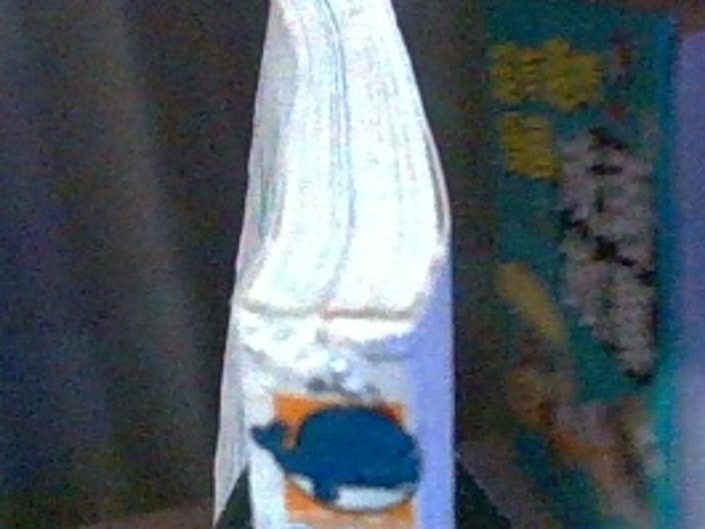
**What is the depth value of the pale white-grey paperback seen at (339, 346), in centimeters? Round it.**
Approximately 6 centimeters

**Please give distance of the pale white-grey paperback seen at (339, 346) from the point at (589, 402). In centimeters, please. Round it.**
Approximately 40 centimeters

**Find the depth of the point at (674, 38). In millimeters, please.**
Approximately 327 millimeters

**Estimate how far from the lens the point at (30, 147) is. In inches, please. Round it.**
Approximately 22 inches

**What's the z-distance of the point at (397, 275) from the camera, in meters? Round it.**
Approximately 0.06 meters

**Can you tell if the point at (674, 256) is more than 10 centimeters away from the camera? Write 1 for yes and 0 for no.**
1

